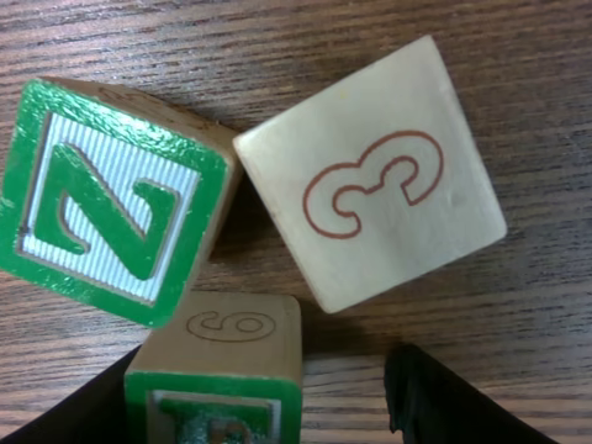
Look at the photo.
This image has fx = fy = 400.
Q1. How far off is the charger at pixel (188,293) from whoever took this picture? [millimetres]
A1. Not in view.

